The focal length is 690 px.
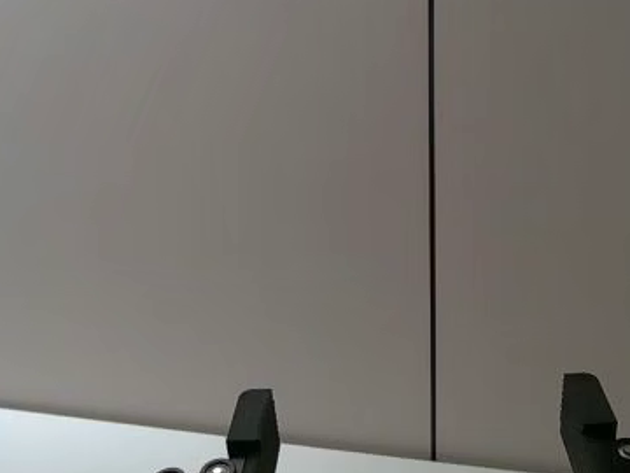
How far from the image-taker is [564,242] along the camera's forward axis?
1.634 feet

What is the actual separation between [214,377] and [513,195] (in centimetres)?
32.2

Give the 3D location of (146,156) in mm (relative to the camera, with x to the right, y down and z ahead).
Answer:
(-140, -67, 599)

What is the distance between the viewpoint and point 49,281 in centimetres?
67.6

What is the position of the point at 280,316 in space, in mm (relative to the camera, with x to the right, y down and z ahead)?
(-28, 69, 604)

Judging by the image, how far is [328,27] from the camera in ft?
1.676

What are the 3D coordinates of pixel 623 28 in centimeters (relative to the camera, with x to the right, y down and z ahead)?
(20.7, -14.0, 43.9)

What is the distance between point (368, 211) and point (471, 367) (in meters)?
0.154

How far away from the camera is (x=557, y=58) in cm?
46.0

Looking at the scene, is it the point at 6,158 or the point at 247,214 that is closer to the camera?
the point at 247,214

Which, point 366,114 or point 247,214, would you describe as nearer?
point 366,114

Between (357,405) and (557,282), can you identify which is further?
(357,405)

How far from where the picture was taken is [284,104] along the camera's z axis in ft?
1.777

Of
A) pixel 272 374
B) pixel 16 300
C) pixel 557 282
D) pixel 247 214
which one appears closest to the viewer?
pixel 557 282

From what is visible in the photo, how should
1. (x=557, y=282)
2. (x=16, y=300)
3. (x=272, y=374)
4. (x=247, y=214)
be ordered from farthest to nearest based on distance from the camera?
(x=16, y=300) > (x=272, y=374) > (x=247, y=214) > (x=557, y=282)

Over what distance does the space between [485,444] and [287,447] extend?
17.4 cm

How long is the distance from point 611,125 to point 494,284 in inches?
5.89

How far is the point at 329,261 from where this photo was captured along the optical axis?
0.571 meters

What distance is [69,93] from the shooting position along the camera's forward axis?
0.605 metres

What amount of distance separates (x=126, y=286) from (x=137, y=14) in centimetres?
23.9

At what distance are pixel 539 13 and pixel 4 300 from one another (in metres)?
0.556

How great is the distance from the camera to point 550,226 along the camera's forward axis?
0.499 m

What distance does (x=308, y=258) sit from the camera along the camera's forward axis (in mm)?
577
